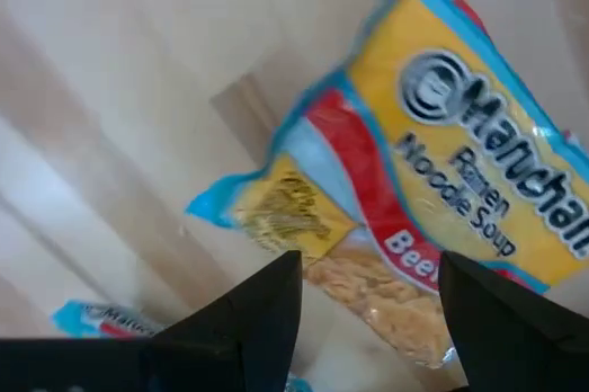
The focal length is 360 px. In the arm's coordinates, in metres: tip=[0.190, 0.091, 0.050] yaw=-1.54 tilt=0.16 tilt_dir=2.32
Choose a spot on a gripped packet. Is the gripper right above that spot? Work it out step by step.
Gripped packet: at (426, 165)
Where the gripper would land: (376, 227)
Gap right in the image ≈ 0.016 m
Gap up in the image ≈ 0.023 m
Image right, in the arm's axes = (cos(yaw), sin(yaw)) = (cos(-1.54), sin(-1.54)) = (0.031, -1.000)
Image up, in the arm's axes = (-sin(yaw), cos(yaw)) = (1.000, 0.031)
Move = gap right × image right + gap up × image up = 0.016 × (0.031, -1.000) + 0.023 × (1.000, 0.031) = (0.023, -0.015) m
Target = tip + move = (0.190, 0.091) + (0.023, -0.015) = (0.213, 0.076) m
Distance to move = √(0.023² + (-0.015)²) = 0.027 m
Lined up (within 0.02 m)? 0.027 ≥ 0.02, so no
